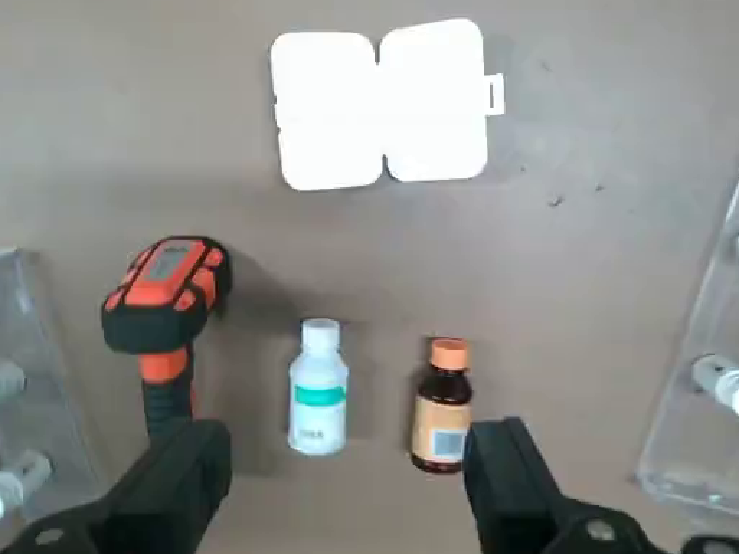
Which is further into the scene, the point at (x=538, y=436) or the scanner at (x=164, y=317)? The point at (x=538, y=436).
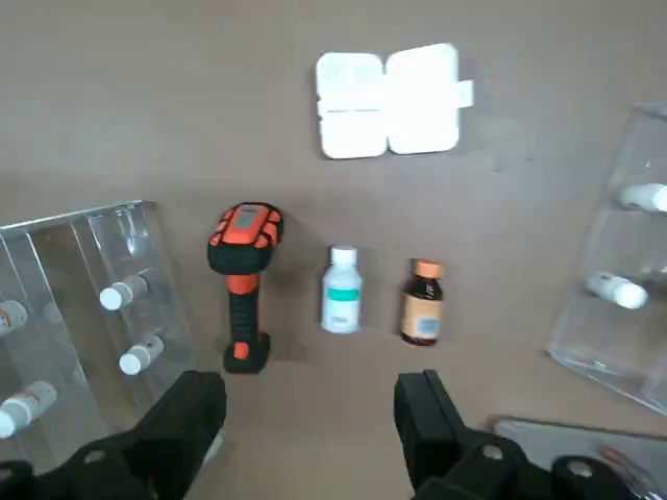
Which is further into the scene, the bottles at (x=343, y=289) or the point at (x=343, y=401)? The point at (x=343, y=401).
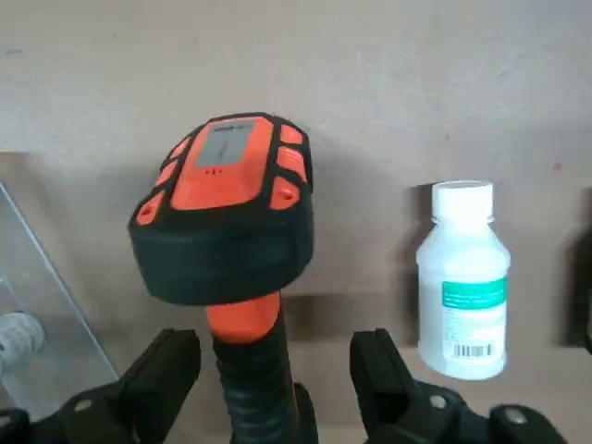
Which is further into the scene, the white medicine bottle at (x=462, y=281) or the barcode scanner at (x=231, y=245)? The white medicine bottle.
